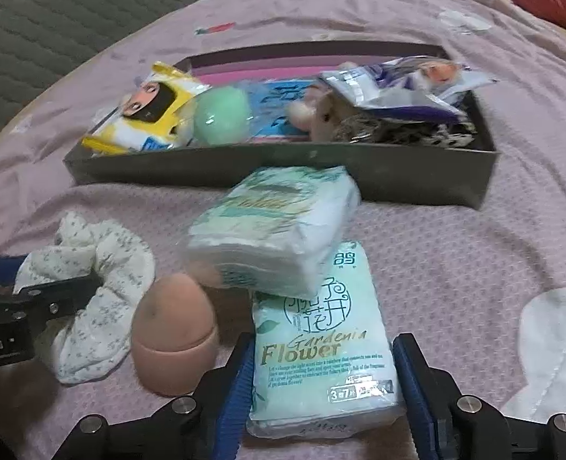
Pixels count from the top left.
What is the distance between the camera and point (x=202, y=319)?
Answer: Its depth is about 4.7 inches.
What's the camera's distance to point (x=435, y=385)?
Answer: Point (x=435, y=385) sits about 3.0 inches away.
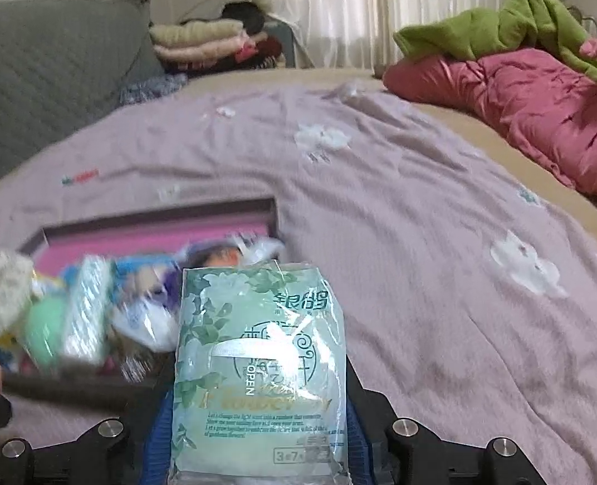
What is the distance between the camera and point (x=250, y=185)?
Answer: Its depth is about 16.2 inches.
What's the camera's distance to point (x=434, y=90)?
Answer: Point (x=434, y=90) sits about 32.7 inches away.
